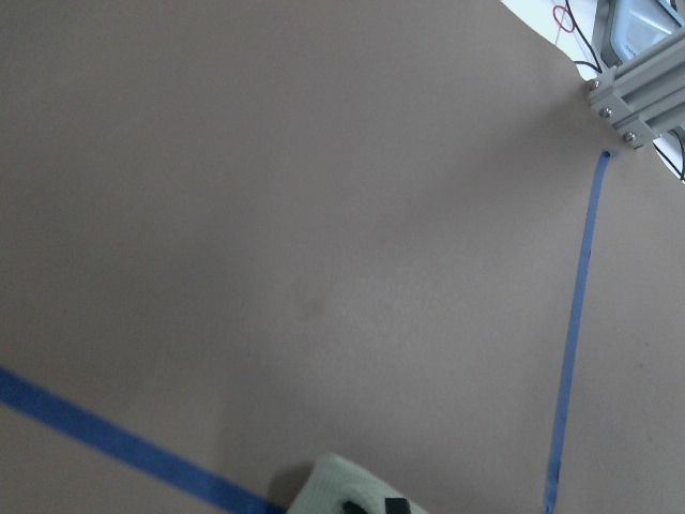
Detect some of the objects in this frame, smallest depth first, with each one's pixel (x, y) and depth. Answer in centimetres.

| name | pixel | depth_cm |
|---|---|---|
| blue tape | [30, 399] | 17.9 |
| blue tape | [554, 460] | 29.2 |

